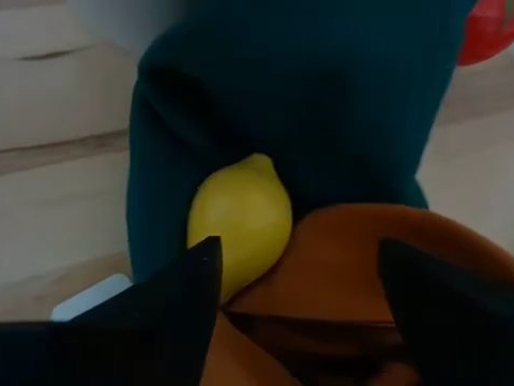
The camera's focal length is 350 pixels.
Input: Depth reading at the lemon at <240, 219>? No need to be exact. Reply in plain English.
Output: Somewhere near 0.12 m.
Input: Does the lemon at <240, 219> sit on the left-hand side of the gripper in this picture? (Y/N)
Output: Y
